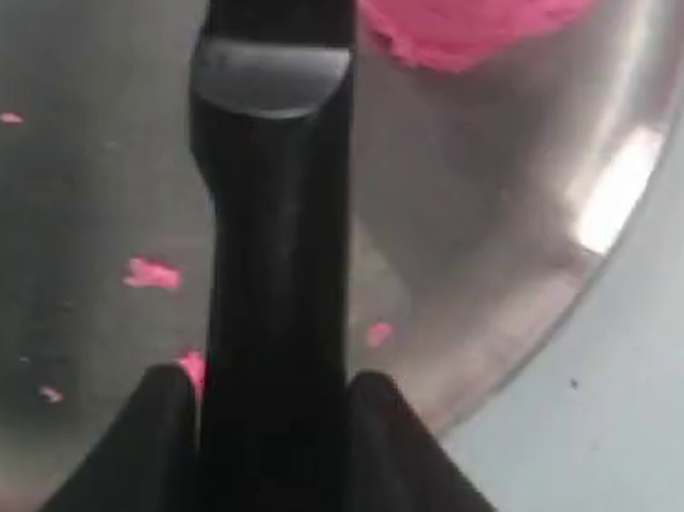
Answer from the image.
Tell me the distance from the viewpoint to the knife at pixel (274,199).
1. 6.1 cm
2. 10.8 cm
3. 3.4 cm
2
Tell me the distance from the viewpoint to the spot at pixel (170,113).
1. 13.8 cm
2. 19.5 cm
2
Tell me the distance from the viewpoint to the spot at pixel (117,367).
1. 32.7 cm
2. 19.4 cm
2
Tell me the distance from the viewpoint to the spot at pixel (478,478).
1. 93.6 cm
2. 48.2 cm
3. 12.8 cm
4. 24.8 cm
4
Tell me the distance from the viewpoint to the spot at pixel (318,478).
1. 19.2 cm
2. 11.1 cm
2
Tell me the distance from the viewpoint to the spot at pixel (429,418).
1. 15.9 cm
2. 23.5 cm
2
